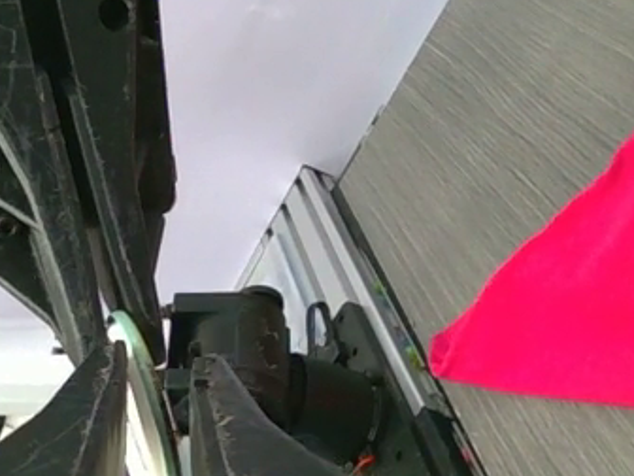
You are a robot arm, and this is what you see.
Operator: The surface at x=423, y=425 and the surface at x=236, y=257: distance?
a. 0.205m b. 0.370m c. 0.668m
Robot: b.
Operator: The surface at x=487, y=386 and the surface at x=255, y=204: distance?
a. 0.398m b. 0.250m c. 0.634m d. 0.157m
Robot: a.
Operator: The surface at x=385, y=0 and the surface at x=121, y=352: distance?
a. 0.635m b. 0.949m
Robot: a.
